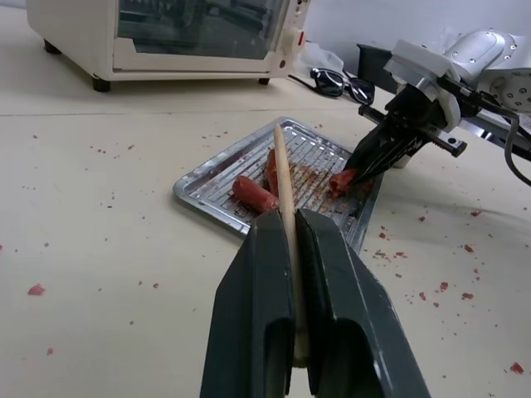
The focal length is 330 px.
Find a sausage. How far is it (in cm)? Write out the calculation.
Position in the image: (250, 192)
Edge pixels: (249, 205), (261, 187)
Apparent size = sqrt((261 - 249)^2 + (205 - 187)^2) = 22 px
Actual size: about 1.7 cm
Depth = focal length * actual size / apparent size = 330 * 1.7 / 22 = 25.5 cm
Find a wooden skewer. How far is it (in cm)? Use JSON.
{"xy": [301, 354], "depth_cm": 6.6}
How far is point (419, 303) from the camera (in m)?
0.23
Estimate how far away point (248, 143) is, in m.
0.34
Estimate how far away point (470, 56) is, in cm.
31.8
